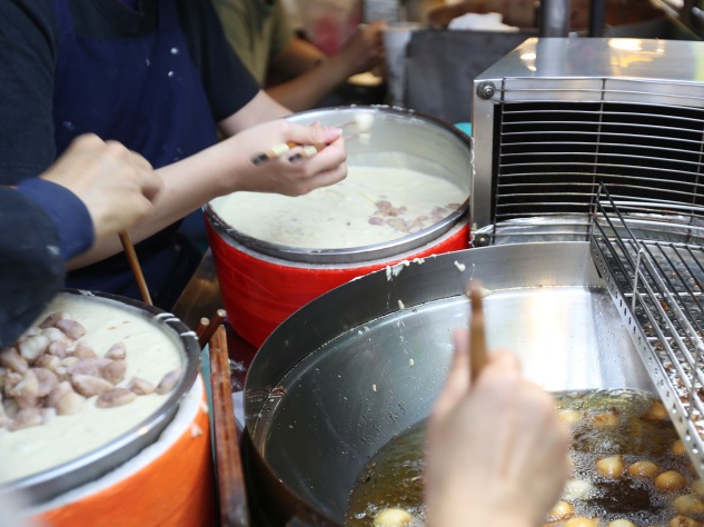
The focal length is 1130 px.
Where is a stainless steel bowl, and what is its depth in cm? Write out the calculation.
Location: (379, 151)
Opposite edges: (246, 247), (462, 133)
Span in the image = √((462 - 246)² + (247 - 133)²) = 244 px
Actual span ≈ 33.7 cm
Depth = focal length × actual span / span in the image = 1130 × 33.7 / 244 = 156.1 cm
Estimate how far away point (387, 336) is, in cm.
122.8
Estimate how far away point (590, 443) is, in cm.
117.4
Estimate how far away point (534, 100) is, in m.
1.233
